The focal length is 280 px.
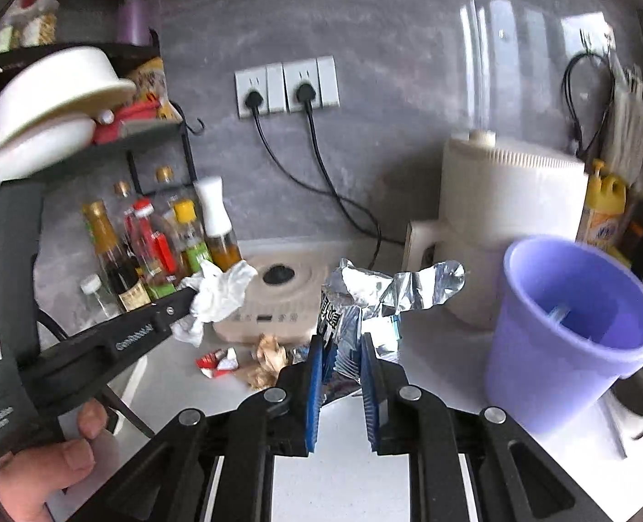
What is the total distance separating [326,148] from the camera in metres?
0.47

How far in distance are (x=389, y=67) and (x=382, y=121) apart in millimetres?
101

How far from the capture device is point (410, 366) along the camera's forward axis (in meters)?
0.33

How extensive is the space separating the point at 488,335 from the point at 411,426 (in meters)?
0.36

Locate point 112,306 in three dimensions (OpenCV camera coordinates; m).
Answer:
(-0.368, 0.076, 0.387)

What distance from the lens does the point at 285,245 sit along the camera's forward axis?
56.5 cm

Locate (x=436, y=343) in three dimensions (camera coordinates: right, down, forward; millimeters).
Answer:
(158, 113, 353)

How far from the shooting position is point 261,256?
55.9 cm

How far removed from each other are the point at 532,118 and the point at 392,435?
59.2cm

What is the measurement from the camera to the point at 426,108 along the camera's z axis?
409 millimetres

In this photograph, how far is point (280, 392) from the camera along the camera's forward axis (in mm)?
77

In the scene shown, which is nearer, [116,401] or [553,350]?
[553,350]

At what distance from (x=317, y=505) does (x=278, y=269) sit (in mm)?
371

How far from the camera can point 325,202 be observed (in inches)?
20.44

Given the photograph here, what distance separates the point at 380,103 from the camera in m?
0.41

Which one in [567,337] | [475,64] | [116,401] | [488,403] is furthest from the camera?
[475,64]

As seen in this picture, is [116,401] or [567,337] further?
[116,401]
